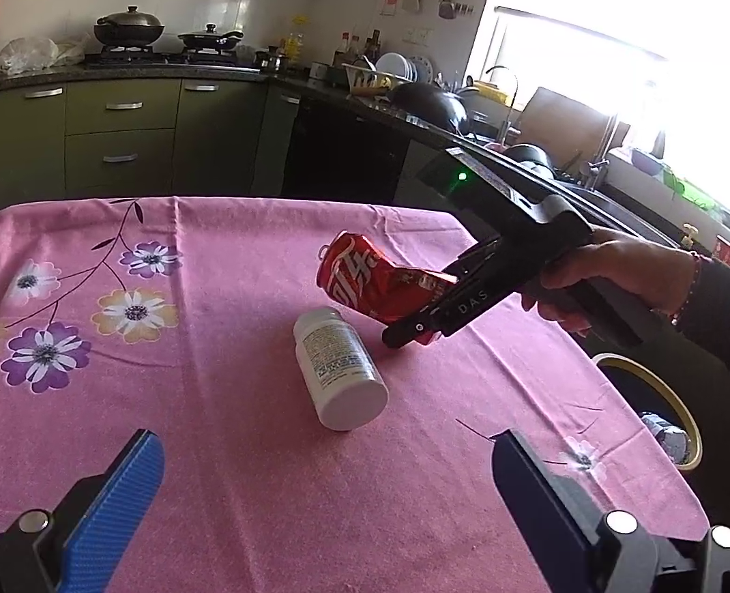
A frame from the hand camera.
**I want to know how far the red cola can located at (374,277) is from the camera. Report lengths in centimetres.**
33.5 cm

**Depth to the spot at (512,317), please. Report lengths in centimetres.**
45.9 cm

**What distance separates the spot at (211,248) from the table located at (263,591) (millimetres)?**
326 mm

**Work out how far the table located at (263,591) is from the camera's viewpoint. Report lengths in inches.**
6.2 in

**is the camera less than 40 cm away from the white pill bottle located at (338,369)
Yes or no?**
yes

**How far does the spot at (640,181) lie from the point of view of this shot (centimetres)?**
111.3 cm

